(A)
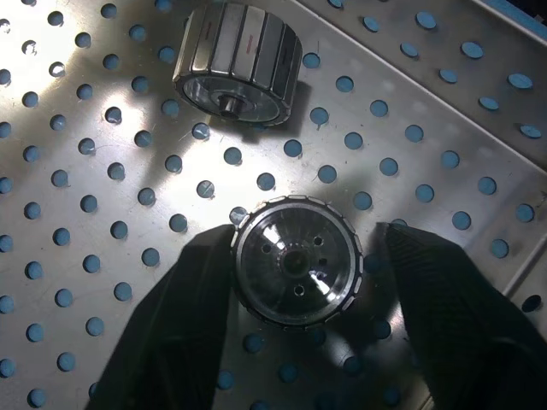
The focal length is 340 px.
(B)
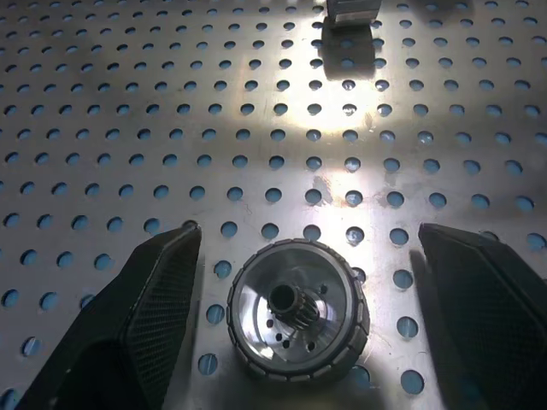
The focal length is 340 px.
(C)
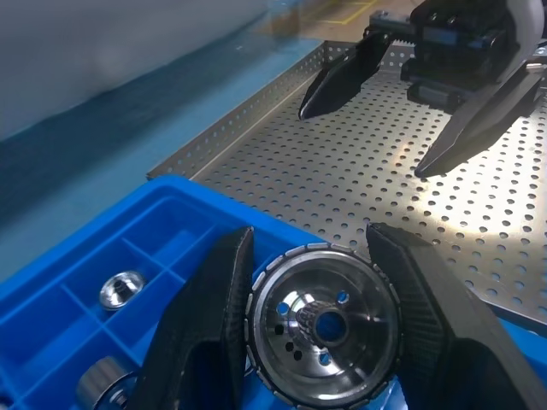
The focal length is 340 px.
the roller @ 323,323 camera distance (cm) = 8.4
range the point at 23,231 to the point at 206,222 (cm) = 22.2
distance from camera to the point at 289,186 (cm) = 34.7
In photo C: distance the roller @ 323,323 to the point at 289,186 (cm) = 26.8
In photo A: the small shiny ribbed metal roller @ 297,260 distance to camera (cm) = 9.5
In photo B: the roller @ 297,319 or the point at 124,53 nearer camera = roller @ 297,319
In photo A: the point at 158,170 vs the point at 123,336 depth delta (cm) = 5.2
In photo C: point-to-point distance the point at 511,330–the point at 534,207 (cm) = 18.3
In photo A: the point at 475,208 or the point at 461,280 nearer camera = point at 461,280
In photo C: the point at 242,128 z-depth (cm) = 43.6
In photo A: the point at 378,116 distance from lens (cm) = 11.4
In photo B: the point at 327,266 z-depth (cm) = 8.4
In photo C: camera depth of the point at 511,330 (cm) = 15.6
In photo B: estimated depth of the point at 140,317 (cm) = 6.3
